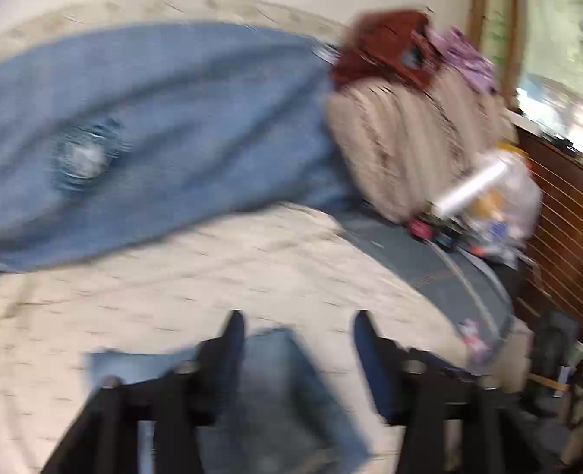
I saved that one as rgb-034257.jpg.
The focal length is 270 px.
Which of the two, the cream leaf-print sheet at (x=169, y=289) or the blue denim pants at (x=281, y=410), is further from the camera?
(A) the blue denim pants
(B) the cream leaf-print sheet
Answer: (B) the cream leaf-print sheet
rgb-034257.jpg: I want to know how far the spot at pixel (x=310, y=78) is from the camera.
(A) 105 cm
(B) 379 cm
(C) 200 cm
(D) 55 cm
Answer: (D) 55 cm
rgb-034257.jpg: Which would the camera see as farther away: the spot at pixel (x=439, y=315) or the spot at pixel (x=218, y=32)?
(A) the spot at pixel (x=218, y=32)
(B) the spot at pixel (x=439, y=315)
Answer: (A) the spot at pixel (x=218, y=32)
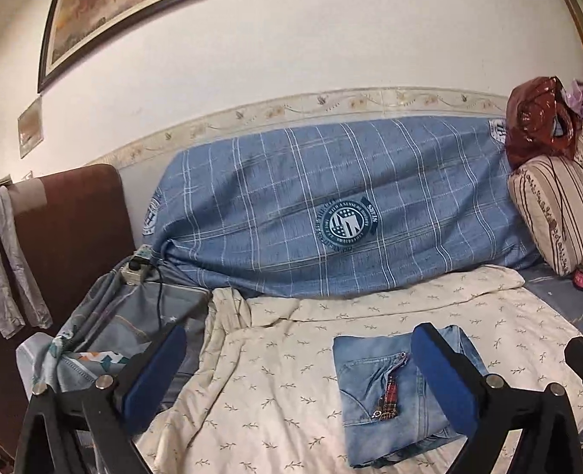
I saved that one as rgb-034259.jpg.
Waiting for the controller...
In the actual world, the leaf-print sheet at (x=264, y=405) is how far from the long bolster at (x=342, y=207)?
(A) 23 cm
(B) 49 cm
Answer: (B) 49 cm
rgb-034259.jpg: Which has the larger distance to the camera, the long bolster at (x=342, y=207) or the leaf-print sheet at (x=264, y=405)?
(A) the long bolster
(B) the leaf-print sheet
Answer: (A) the long bolster
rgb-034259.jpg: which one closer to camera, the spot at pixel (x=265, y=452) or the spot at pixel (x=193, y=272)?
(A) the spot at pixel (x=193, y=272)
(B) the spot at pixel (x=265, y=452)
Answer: (B) the spot at pixel (x=265, y=452)
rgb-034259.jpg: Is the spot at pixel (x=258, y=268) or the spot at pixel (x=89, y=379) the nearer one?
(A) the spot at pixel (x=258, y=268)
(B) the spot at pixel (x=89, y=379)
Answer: (B) the spot at pixel (x=89, y=379)
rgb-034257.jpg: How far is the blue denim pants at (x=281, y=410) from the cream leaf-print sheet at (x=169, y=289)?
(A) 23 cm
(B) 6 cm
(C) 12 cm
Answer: (A) 23 cm
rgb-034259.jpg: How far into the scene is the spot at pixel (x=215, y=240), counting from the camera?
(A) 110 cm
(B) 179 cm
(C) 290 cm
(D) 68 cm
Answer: (D) 68 cm
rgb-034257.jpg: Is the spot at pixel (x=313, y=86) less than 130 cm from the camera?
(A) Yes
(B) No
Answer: (A) Yes
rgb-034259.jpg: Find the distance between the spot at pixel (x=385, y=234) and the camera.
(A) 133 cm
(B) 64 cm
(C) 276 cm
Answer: (B) 64 cm
